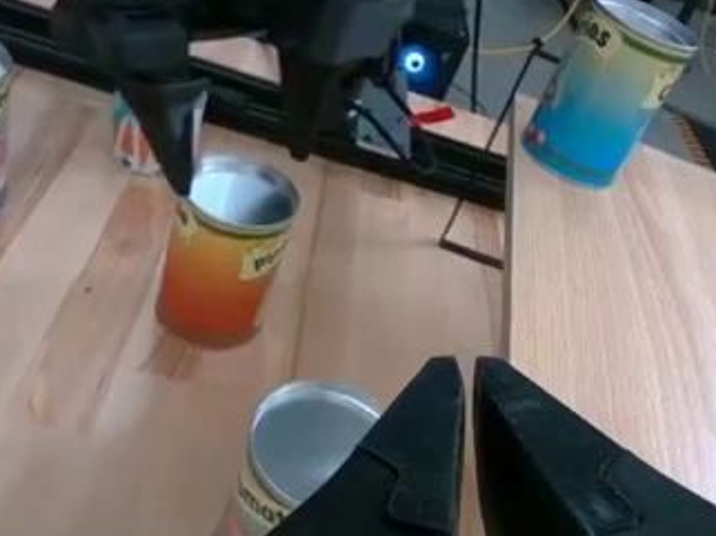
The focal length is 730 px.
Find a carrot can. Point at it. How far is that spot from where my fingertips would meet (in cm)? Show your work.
Where the fingertips would meet: pixel (480, 402), depth ≈ 10.9 cm
Carrot can: pixel (234, 212), depth ≈ 39.3 cm
Forward = object depth − fingertip depth = 39.3 − 10.9 = 28.4 cm
Right of the fingertips ≈ -10.6 cm
Down from the fingertips ≈ -5.4 cm
Straight-line distance = √(forward² + right² + down²) = √(28.4² + (-10.6)² + (-5.4)²) = 30.8 cm
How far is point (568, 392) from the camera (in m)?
0.298
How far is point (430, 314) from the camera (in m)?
0.537
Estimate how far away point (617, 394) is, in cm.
30.8
